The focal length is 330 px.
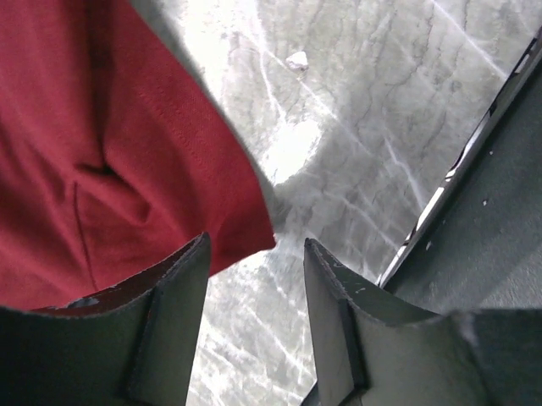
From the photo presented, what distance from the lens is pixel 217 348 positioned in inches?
7.91

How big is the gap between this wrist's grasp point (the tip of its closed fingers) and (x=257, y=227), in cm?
1.2

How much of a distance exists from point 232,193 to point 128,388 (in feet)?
0.331

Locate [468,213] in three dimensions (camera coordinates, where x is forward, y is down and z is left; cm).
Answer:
(12.8, 0.3, -7.7)

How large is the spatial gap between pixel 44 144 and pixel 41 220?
56mm

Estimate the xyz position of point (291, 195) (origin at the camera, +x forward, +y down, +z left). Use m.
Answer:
(0.154, -0.004, -0.010)

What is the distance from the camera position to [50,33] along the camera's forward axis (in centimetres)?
12.0

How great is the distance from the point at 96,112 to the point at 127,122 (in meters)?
0.013

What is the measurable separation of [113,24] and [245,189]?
0.293ft

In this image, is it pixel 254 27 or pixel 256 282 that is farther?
pixel 256 282

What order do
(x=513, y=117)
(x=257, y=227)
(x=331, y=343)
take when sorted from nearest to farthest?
(x=331, y=343)
(x=513, y=117)
(x=257, y=227)

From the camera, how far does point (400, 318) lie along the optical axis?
2.57 inches

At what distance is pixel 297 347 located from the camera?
179 mm

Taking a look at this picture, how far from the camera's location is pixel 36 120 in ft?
0.451

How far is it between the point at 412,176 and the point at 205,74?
0.102 m

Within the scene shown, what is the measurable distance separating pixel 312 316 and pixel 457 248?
0.066 m

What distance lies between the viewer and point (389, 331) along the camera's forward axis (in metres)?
0.046

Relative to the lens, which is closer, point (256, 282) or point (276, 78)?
point (276, 78)

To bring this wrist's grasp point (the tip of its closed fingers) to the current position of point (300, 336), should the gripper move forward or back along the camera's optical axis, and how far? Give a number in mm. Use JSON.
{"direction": "forward", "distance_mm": 26}

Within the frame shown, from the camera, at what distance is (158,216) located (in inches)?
6.59

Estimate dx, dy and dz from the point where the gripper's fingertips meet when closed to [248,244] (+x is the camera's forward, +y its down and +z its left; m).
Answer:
(0.013, 0.001, 0.004)

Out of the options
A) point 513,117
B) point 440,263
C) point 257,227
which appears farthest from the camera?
point 257,227

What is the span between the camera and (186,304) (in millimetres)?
108

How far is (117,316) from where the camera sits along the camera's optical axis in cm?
6.1

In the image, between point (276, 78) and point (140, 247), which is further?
point (140, 247)

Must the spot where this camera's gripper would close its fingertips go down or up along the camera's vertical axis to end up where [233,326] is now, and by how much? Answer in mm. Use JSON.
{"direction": "down", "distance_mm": 52}

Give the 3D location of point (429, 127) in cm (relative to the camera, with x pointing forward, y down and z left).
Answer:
(12.5, -3.0, -6.1)
